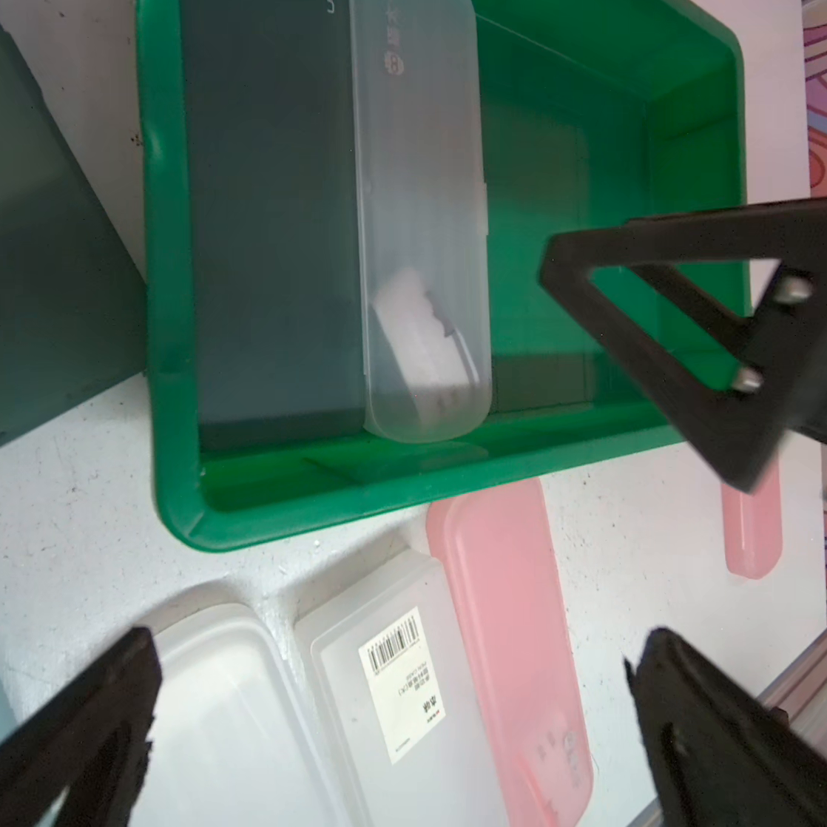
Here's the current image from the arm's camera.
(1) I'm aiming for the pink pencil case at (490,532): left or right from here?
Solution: right
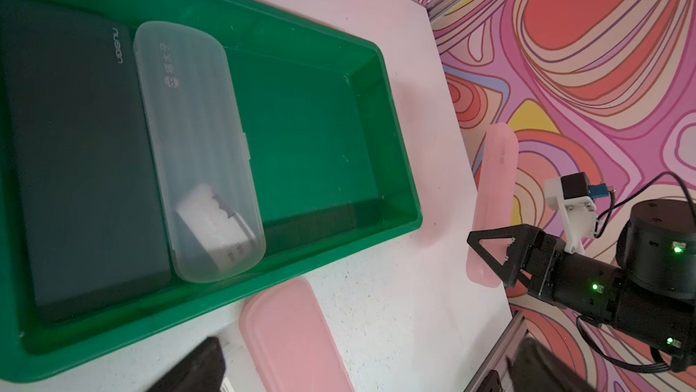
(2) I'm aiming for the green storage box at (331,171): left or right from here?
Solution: left
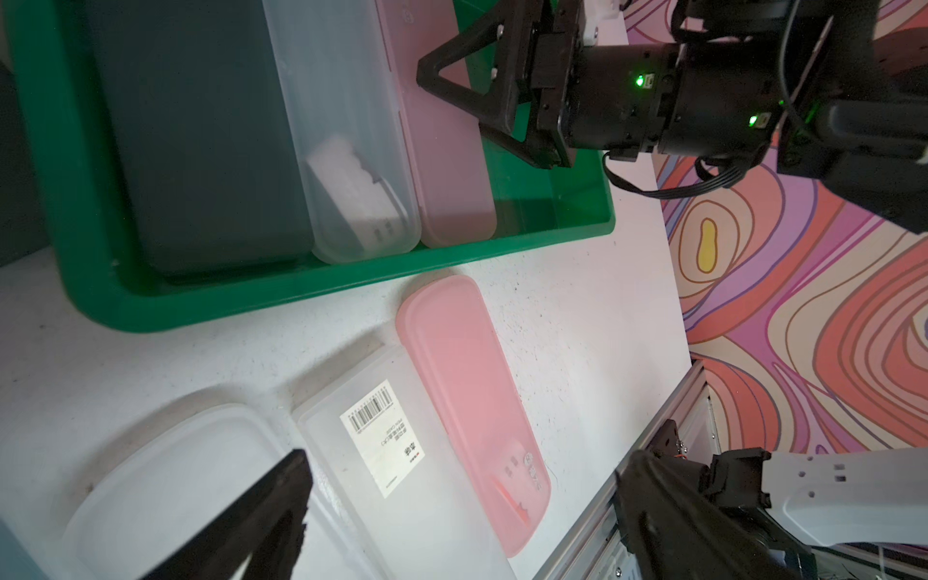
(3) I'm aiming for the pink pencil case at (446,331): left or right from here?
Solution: left
